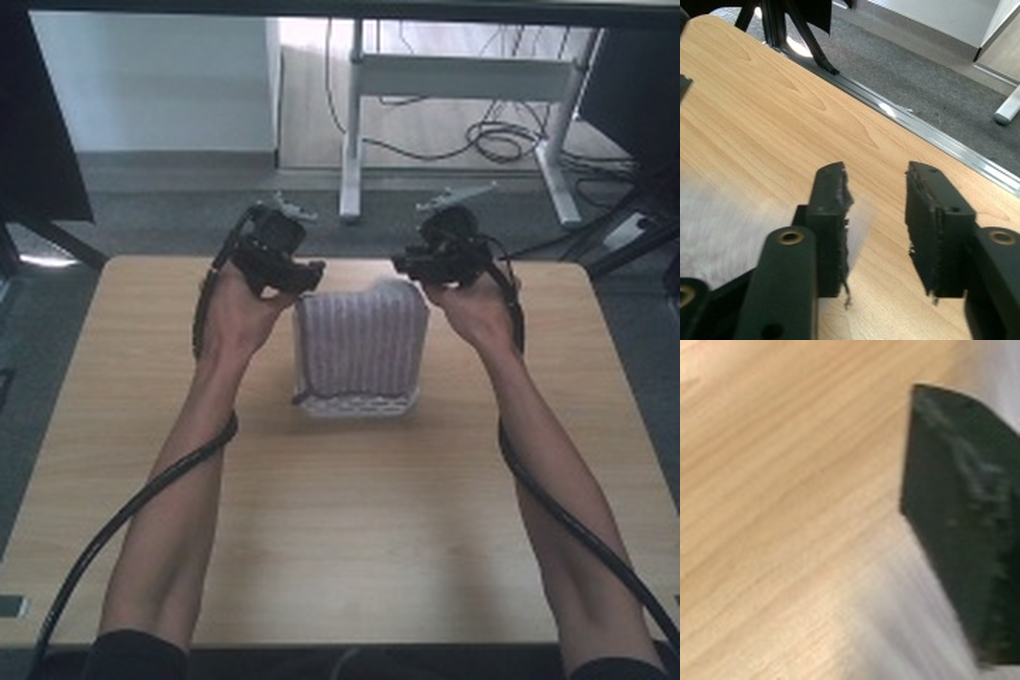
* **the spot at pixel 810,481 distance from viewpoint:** 0.298 m
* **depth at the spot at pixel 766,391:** 0.319 m
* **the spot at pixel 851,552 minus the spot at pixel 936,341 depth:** -0.047 m
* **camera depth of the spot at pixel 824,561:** 0.282 m
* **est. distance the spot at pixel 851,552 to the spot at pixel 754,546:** 0.043 m
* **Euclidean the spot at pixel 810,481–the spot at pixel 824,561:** 0.039 m
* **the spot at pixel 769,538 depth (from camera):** 0.286 m
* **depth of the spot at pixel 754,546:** 0.284 m
